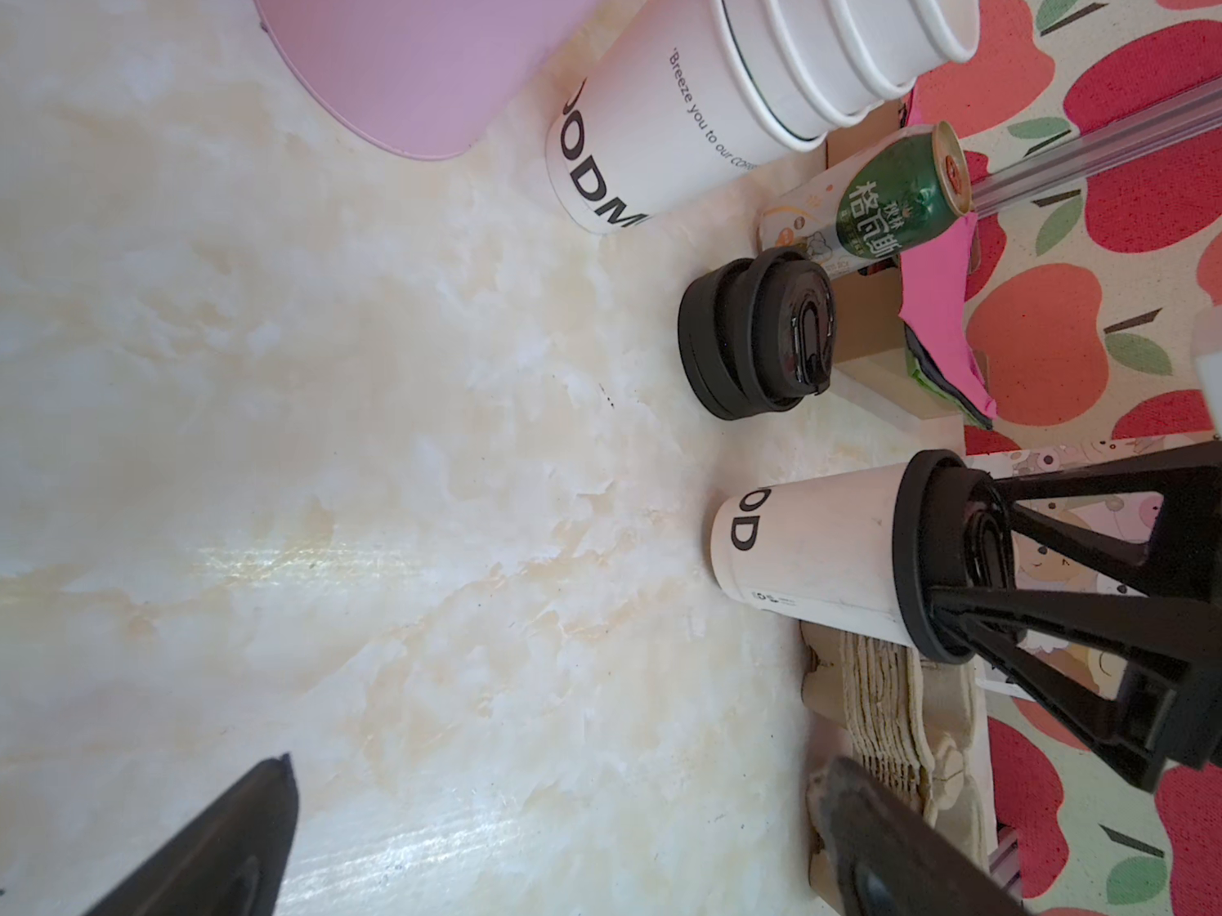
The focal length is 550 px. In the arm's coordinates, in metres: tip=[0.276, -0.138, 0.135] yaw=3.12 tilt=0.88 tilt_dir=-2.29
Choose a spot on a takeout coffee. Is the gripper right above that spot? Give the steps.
Takeout coffee: pixel (812, 551)
Spot straight below the gripper: (329, 677)
Offset right in the picture ≈ 0.201 m
Offset up in the picture ≈ 0.041 m
Picture right, in the arm's axes = (cos(yaw), sin(yaw)) = (cos(3.12), sin(3.12)) = (-1.000, 0.022)
Picture up, in the arm's axes = (-sin(yaw), cos(yaw)) = (-0.022, -1.000)
Move = offset right × picture right + offset up × picture up = 0.201 × (-1.000, 0.022) + 0.041 × (-0.022, -1.000) = (-0.202, -0.037) m
Goal = tip + move = (0.276, -0.138) + (-0.202, -0.037) = (0.074, -0.175) m
Distance to move = √((-0.202)² + (-0.037)²) = 0.205 m
Lined up (within 0.02 m)? 0.205 ≥ 0.02, so no
